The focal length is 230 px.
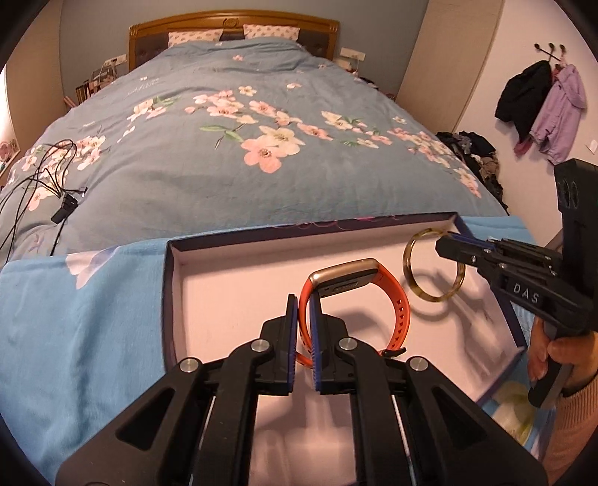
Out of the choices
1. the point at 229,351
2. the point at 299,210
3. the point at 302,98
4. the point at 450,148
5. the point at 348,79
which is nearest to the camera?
the point at 229,351

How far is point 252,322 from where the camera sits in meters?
0.150

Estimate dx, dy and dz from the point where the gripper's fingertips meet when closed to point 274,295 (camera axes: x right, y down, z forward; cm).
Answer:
(-2.0, 0.5, 3.4)

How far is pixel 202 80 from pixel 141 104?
8.58 inches

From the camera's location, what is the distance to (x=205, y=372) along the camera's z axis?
0.062 meters

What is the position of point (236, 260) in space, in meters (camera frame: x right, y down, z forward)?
(-0.050, 0.015, 0.173)

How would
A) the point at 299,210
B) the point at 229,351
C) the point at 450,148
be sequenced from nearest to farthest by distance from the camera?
the point at 229,351 → the point at 299,210 → the point at 450,148

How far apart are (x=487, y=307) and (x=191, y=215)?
1.295 feet

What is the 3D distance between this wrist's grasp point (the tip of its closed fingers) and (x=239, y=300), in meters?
0.053

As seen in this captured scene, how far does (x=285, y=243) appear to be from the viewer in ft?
0.588

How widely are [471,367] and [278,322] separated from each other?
19.7 centimetres

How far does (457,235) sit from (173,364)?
0.235m

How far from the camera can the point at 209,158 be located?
32.7 cm

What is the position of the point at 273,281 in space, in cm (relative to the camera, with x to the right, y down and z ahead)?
(-2.1, 3.1, 17.2)

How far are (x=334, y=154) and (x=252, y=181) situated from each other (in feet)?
0.624

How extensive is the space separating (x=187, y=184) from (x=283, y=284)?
0.232 meters

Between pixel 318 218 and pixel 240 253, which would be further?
pixel 318 218

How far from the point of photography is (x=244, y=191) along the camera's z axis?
32.5 cm

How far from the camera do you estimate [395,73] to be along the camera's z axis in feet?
5.902

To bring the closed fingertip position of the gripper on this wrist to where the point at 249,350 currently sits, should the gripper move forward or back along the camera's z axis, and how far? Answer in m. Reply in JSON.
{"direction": "back", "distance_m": 0.059}

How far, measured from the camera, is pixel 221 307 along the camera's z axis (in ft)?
0.499

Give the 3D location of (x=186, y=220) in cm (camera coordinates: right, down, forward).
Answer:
(-16.0, -2.8, 29.1)

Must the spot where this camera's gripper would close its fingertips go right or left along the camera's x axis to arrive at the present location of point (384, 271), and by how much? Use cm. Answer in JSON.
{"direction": "right", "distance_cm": 4.8}

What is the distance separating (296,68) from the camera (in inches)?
44.08

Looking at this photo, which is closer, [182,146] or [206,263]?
[206,263]

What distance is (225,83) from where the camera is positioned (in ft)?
1.940

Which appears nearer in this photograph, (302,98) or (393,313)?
(393,313)
